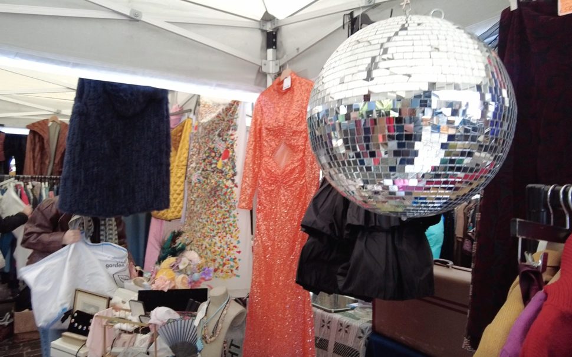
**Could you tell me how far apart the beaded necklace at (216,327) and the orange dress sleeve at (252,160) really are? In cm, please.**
83

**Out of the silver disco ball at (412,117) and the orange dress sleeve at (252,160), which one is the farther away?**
orange dress sleeve

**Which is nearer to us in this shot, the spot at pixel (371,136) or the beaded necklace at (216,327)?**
spot at pixel (371,136)

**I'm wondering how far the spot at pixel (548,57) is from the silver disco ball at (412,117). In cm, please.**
74

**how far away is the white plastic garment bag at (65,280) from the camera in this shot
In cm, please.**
213

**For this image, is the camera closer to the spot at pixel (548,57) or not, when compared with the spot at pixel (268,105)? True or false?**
true

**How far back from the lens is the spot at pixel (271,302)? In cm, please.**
223

